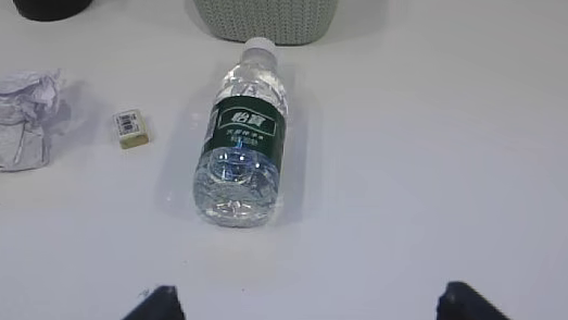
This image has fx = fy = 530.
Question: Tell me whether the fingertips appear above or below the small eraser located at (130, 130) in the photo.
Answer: below

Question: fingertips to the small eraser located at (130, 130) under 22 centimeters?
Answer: no

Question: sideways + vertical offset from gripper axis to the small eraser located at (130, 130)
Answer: 14.0 centimeters to the left, then 6.6 centimeters down

